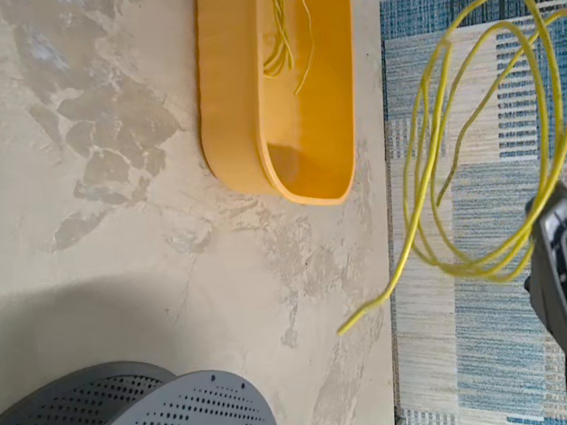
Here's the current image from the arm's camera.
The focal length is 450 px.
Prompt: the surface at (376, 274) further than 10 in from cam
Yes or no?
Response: yes

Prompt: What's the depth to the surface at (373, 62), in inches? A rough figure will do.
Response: The surface at (373, 62) appears at a camera distance of 27 in.

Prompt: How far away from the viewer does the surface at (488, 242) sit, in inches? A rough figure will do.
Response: From the lens, the surface at (488, 242) is about 28 in away.

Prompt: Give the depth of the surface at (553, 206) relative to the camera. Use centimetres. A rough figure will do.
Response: The surface at (553, 206) appears at a camera distance of 15 cm.

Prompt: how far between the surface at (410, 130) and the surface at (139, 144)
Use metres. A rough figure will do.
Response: The straight-line distance between the surface at (410, 130) and the surface at (139, 144) is 0.55 m.

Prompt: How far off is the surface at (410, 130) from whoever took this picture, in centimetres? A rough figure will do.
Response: From the lens, the surface at (410, 130) is about 77 cm away.

